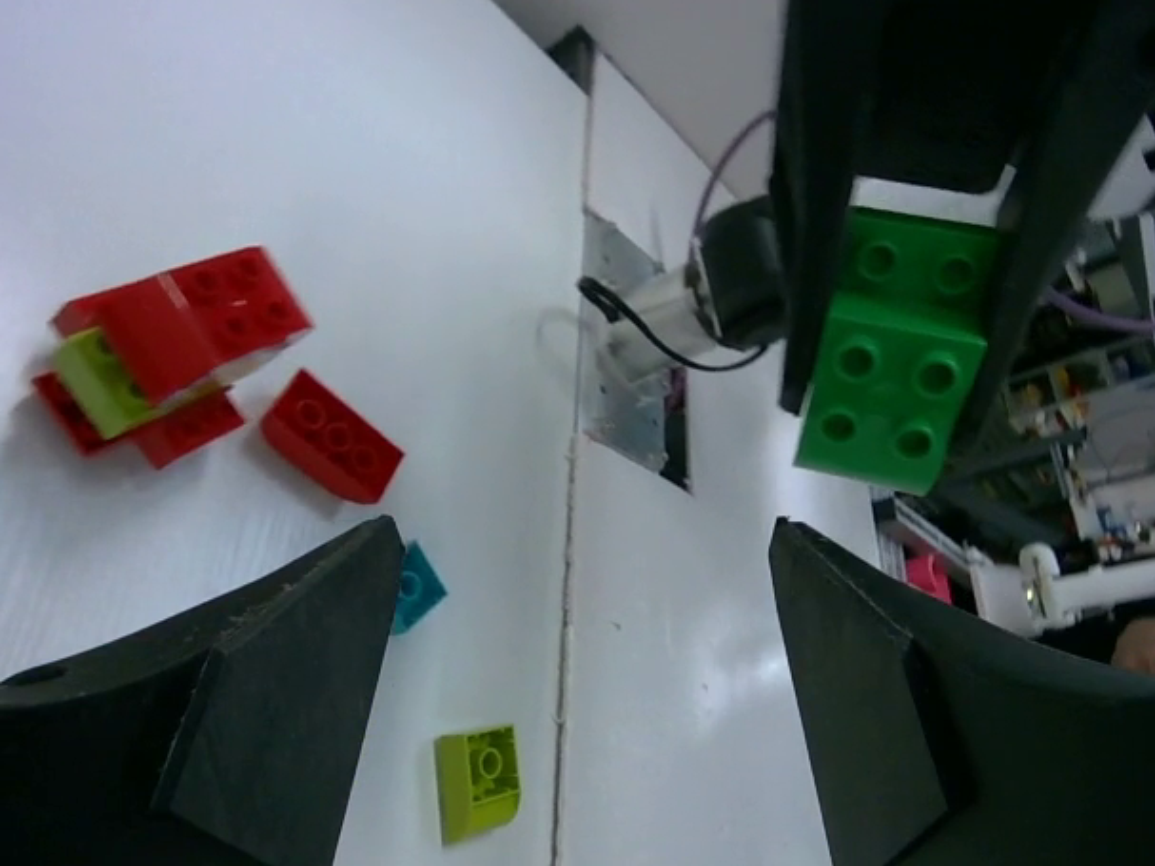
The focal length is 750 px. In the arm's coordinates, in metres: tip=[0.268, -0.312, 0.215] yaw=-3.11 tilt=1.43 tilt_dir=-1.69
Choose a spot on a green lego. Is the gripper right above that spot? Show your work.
Green lego: at (476, 764)
Spot straight below the gripper: (186, 685)
Gap right in the image ≈ 0.129 m
Gap up in the image ≈ -0.020 m
Image right, in the arm's axes = (cos(yaw), sin(yaw)) = (cos(-3.11), sin(-3.11)) = (-1.000, -0.032)
Image up, in the arm's axes = (-sin(yaw), cos(yaw)) = (0.032, -1.000)
Move = gap right × image right + gap up × image up = 0.129 × (-1.000, -0.032) + (-0.020) × (0.032, -1.000) = (-0.130, 0.016) m
New position = tip + move = (0.268, -0.312) + (-0.130, 0.016) = (0.138, -0.296) m
Length of the move = √((-0.130)² + 0.016²) = 0.131 m
Lined up (within 0.02 m)? 0.131 ≥ 0.02, so no
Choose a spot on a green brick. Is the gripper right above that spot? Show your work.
Green brick: at (90, 370)
Spot straight below the gripper: (186, 685)
Gap right in the image ≈ -0.071 m
Gap up in the image ≈ 0.078 m
Image right, in the arm's axes = (cos(yaw), sin(yaw)) = (cos(-3.11), sin(-3.11)) = (-1.000, -0.032)
Image up, in the arm's axes = (-sin(yaw), cos(yaw)) = (0.032, -1.000)
Move = gap right × image right + gap up × image up = -0.071 × (-1.000, -0.032) + 0.078 × (0.032, -1.000) = (0.073, -0.076) m
New position = tip + move = (0.268, -0.312) + (0.073, -0.076) = (0.341, -0.388) m
Length of the move = √(0.073² + (-0.076)²) = 0.105 m
Lined up (within 0.02 m)? 0.105 ≥ 0.02, so no
